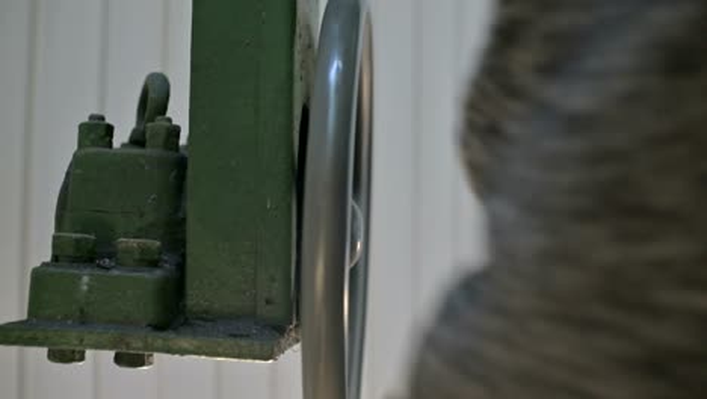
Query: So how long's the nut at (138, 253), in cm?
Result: 2.6 cm
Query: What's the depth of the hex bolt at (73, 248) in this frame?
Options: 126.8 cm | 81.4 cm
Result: 81.4 cm
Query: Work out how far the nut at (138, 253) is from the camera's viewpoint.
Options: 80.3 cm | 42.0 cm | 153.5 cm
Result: 80.3 cm
